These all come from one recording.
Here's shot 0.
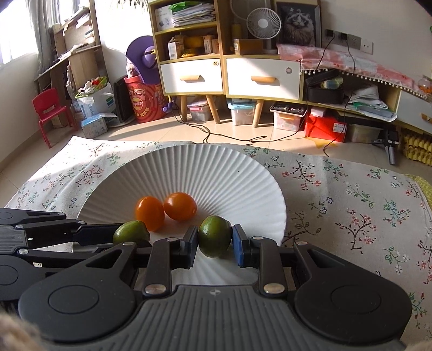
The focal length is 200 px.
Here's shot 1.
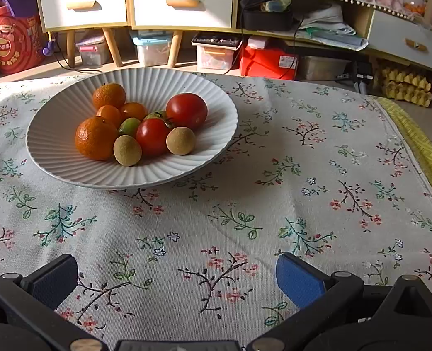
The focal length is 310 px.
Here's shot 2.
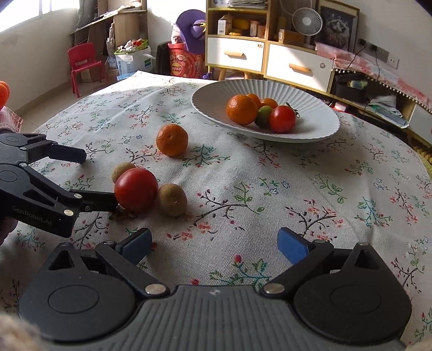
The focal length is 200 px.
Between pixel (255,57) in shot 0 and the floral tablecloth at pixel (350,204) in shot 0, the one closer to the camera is the floral tablecloth at pixel (350,204) in shot 0.
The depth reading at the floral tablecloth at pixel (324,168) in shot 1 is 0.29 m.
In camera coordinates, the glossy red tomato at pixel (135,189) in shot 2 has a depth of 0.15 m.
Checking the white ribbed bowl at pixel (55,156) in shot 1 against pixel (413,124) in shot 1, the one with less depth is the white ribbed bowl at pixel (55,156) in shot 1.
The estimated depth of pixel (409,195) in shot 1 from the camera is 0.28 m.
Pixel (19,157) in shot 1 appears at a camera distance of 0.28 m.
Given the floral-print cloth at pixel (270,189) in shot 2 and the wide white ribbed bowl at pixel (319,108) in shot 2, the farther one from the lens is the wide white ribbed bowl.
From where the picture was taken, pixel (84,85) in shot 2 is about 1.63 m away.
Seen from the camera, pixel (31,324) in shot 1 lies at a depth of 0.06 m.
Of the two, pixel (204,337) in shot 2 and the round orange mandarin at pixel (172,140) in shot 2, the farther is the round orange mandarin at pixel (172,140) in shot 2.
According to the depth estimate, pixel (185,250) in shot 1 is 0.22 m from the camera.
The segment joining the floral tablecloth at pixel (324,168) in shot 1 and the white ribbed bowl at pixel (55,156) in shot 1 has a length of 0.25 m.
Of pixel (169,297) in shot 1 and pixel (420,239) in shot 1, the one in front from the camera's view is pixel (169,297) in shot 1.
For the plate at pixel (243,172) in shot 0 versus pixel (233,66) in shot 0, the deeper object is pixel (233,66) in shot 0.
